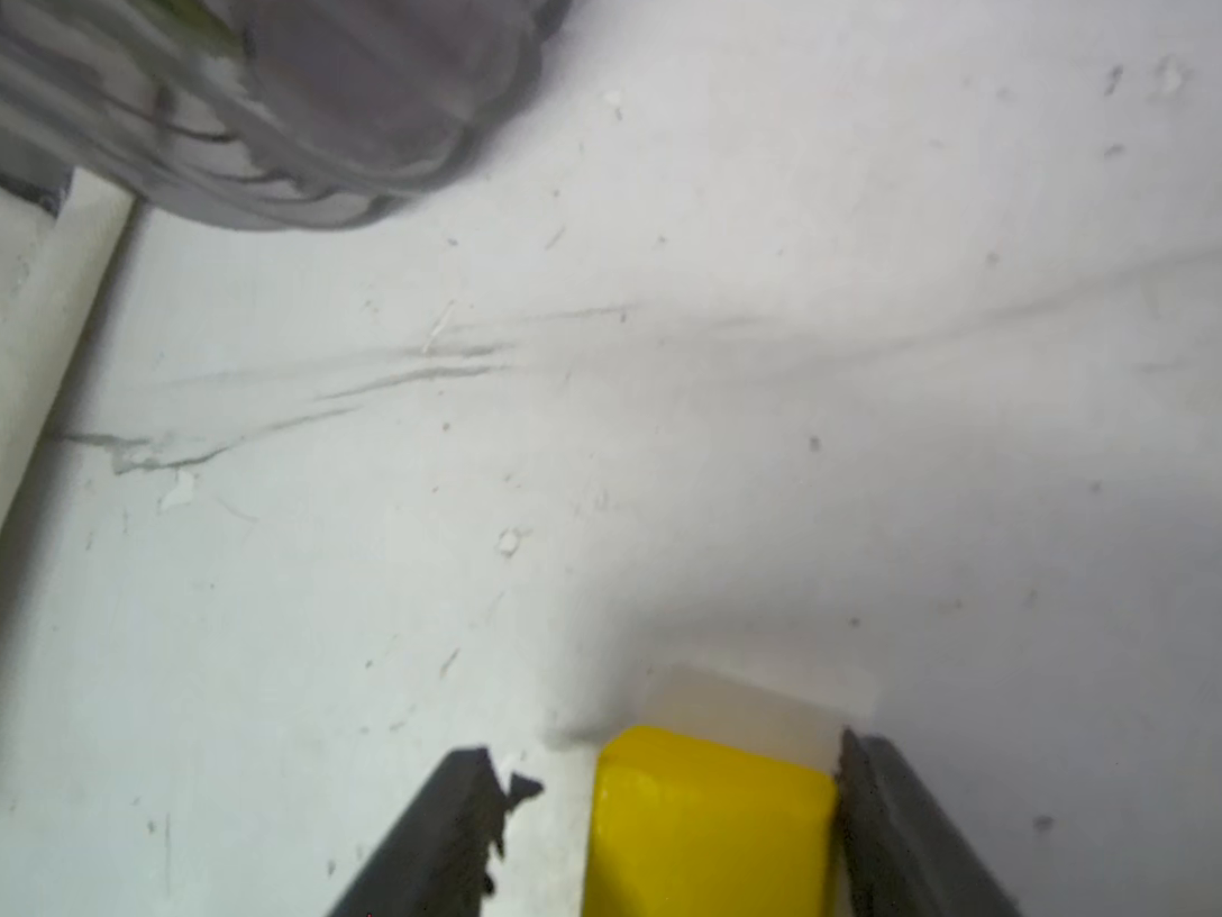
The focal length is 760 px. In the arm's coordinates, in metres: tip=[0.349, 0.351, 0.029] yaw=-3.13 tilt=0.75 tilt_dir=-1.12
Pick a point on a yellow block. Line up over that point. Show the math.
Yellow block: pixel (705, 889)
Spot straight below the gripper: (665, 793)
Offset right in the image ≈ 0.007 m
Offset up in the image ≈ -0.007 m
Image right, in the arm's axes = (cos(yaw), sin(yaw)) = (cos(-3.13), sin(-3.13)) = (-1.000, -0.012)
Image up, in the arm's axes = (-sin(yaw), cos(yaw)) = (0.012, -1.000)
Move = offset right * image right + offset up * image up = 0.007 * (-1.000, -0.012) + (-0.007) * (0.012, -1.000) = (-0.007, 0.007) m
Target = tip + move = (0.349, 0.351) + (-0.007, 0.007) = (0.342, 0.358) m
Distance to move = sqrt((-0.007)^2 + 0.007^2) = 0.010 m
Lined up before moving (within 0.02 m)? 0.010 < 0.02, so yes
